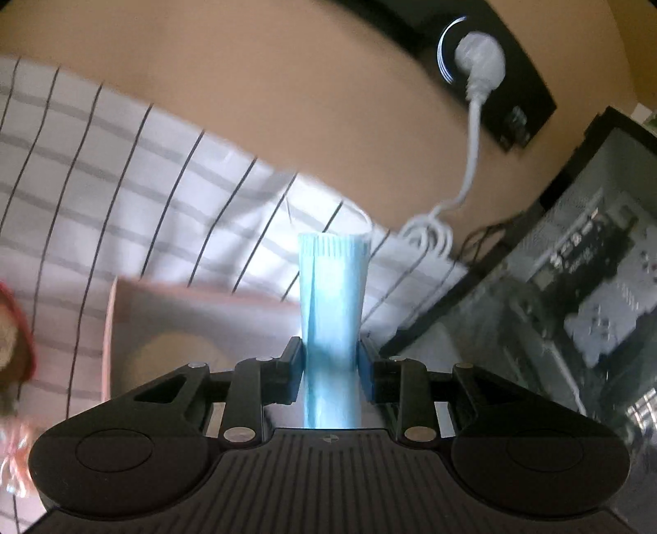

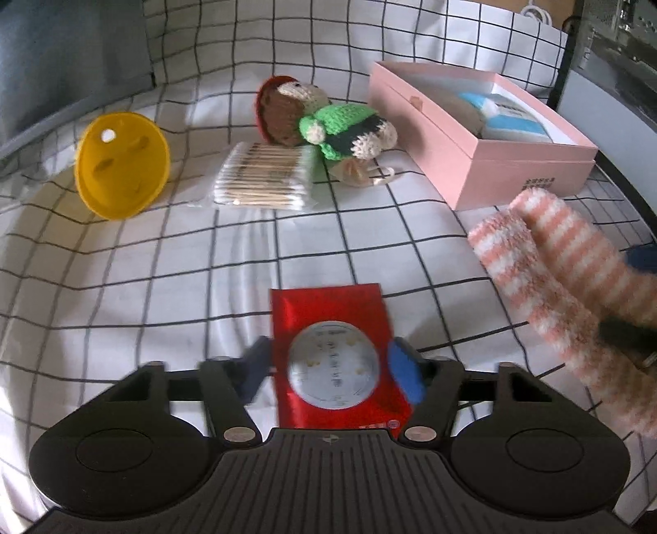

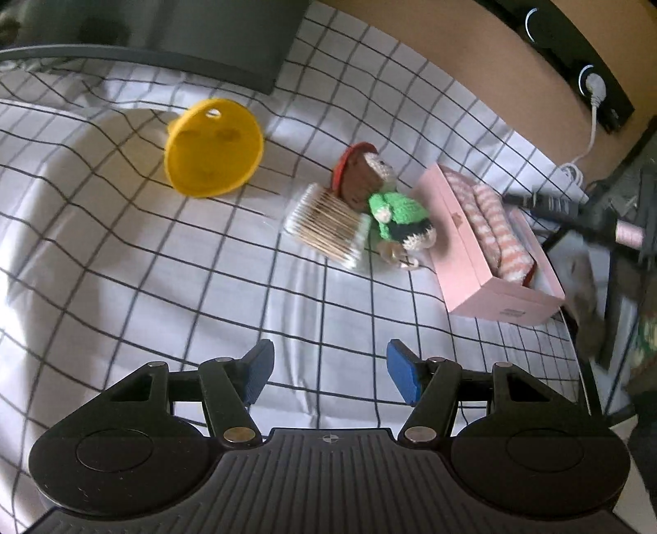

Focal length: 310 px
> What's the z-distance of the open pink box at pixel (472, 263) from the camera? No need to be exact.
296 mm
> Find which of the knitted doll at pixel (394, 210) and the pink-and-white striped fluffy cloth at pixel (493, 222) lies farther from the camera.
The pink-and-white striped fluffy cloth
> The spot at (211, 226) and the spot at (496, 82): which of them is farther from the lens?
The spot at (496, 82)
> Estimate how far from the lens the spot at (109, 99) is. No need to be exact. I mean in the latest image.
279 mm
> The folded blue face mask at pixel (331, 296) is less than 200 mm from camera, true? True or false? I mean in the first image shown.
True
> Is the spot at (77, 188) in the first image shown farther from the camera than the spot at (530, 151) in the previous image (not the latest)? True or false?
False
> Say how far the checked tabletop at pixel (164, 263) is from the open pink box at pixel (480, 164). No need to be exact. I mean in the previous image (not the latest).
246 mm
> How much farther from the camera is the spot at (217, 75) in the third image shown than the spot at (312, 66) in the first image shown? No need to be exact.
54 mm
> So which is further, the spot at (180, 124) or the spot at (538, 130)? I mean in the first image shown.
The spot at (538, 130)
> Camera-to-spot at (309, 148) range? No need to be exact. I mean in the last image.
358 mm
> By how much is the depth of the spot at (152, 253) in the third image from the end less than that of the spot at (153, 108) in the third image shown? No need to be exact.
47 mm
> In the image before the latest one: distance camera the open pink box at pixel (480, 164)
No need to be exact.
203 mm
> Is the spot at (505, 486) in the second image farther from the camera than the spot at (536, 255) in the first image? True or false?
False
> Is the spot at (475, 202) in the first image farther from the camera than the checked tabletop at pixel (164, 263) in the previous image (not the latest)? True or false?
True
